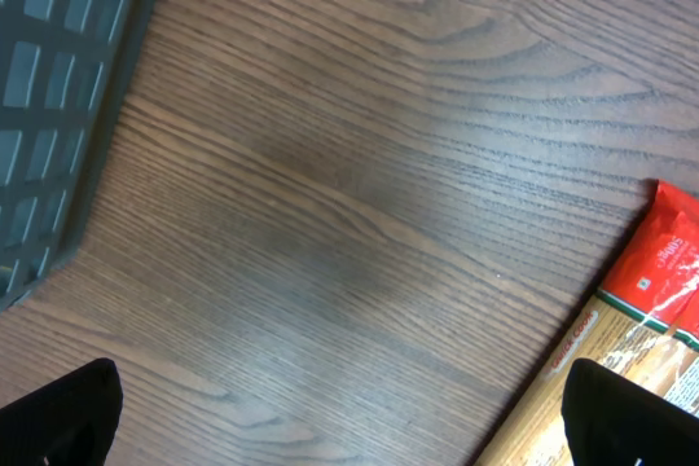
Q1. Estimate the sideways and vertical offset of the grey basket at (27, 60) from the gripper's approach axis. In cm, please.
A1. left 12.2 cm / up 6.2 cm

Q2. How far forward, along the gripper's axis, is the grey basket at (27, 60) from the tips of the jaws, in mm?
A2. 107 mm

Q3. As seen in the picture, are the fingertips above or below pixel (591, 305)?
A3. below

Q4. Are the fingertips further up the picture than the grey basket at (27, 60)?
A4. no

